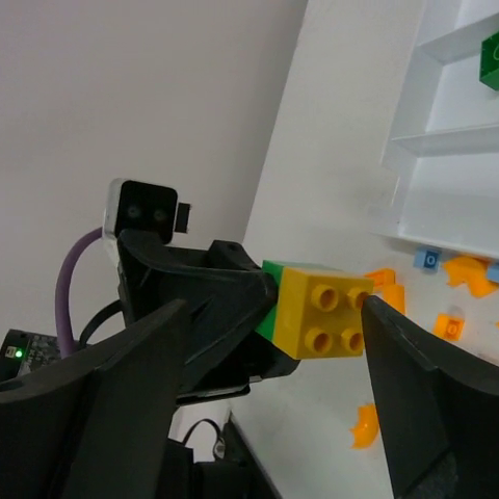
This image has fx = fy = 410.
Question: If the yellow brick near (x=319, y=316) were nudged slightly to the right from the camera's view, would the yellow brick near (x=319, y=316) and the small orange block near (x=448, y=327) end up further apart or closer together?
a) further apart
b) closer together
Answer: b

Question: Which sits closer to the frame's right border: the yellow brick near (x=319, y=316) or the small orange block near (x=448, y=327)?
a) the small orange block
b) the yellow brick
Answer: a

